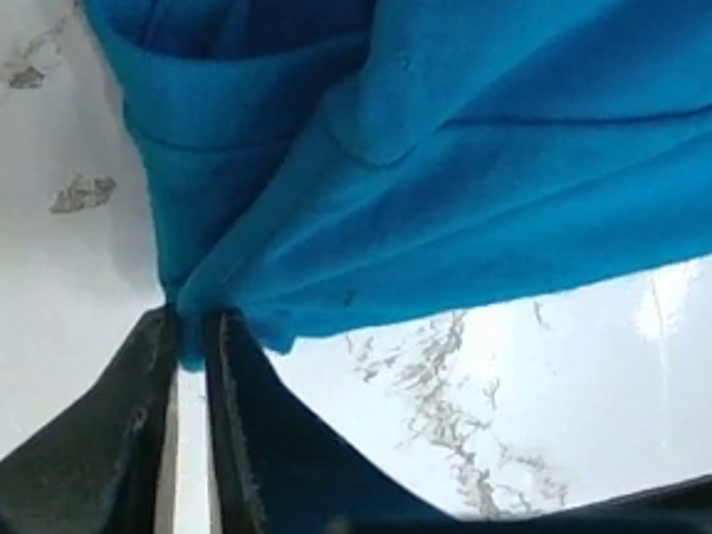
Checking the spot at pixel <60, 339> against the spot at pixel <404, 3>, the farther from the camera turns out to be the spot at pixel <60, 339>.
The camera is separated from the spot at pixel <693, 147> by 180 mm.
Between the spot at pixel <342, 292> and the spot at pixel <339, 147>, the lens is nearest to the spot at pixel <339, 147>.
The estimated depth of the spot at pixel <60, 238> from the camera is 157 mm.
The camera sees the spot at pixel <181, 241> at a depth of 155 mm.
